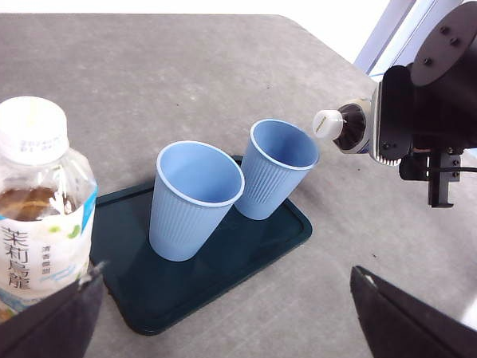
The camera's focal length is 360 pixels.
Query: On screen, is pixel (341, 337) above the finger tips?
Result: No.
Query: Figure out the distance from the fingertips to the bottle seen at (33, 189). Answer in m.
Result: roughly 0.117 m
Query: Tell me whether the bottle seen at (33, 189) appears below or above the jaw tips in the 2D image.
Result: In the 2D image, the bottle seen at (33, 189) is above the jaw tips.
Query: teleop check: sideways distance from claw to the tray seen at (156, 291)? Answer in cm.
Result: My estimate is 7.0 cm left.
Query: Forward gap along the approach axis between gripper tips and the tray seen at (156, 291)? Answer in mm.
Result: That'd be 192 mm.
